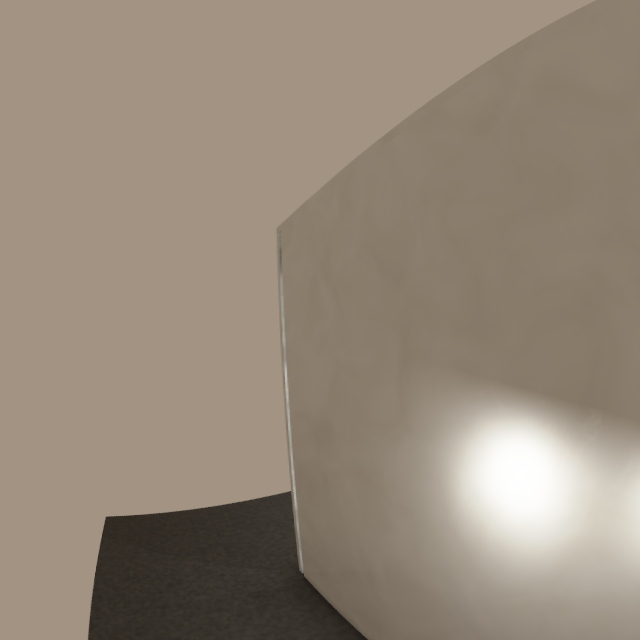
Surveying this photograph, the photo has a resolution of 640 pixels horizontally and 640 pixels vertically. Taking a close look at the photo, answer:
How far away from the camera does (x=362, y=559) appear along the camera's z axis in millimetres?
1308

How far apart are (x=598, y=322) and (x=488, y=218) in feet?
1.413

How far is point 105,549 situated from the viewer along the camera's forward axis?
1901 millimetres

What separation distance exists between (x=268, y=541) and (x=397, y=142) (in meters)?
3.143

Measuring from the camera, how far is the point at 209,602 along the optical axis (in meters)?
1.524

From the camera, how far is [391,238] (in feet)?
3.897

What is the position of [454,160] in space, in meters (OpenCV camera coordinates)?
(0.440, -0.522, 0.896)

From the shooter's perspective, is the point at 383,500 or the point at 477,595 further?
the point at 383,500

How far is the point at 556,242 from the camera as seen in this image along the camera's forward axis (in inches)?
24.91

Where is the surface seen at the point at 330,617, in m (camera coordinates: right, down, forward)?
(0.068, 1.914, 1.431)

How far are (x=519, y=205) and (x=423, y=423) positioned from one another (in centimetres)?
77.0

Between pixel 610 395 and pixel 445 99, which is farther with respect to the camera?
pixel 445 99

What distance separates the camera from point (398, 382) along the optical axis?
3.810 feet

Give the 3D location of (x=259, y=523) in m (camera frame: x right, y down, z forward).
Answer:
(-0.617, 2.075, 2.775)

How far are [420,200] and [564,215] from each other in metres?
0.533

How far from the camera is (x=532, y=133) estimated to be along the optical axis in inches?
25.20

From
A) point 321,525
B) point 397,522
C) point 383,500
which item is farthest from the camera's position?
point 321,525

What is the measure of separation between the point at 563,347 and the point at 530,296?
16.1 cm

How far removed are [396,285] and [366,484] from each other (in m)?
0.890

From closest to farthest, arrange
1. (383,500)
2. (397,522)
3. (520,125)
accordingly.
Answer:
1. (520,125)
2. (397,522)
3. (383,500)

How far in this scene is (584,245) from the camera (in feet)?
1.855

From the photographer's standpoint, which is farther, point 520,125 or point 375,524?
point 375,524

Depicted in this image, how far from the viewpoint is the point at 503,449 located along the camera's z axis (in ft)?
2.489
